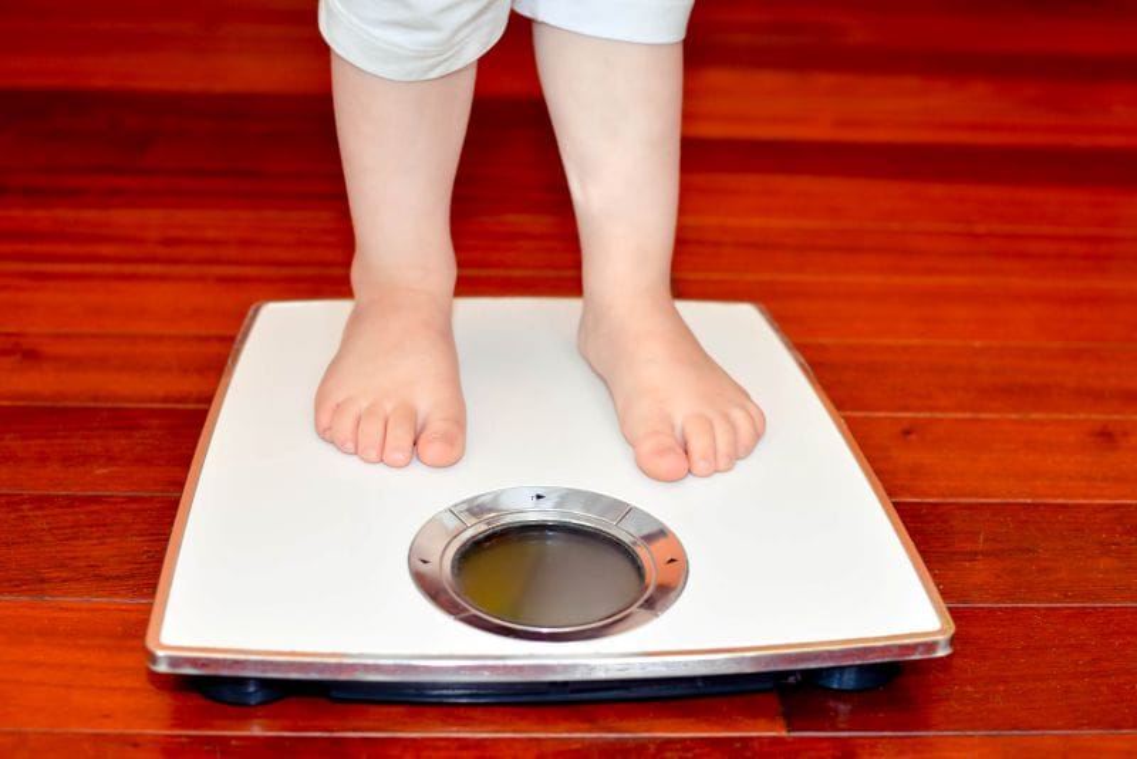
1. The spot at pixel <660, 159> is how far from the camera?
approx. 0.976 m
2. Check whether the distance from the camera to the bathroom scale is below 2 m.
yes
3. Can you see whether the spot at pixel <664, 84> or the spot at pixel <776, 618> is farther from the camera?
the spot at pixel <664, 84>
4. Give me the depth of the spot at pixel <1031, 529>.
approx. 0.961 m
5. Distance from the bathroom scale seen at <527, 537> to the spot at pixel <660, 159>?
approx. 0.191 m
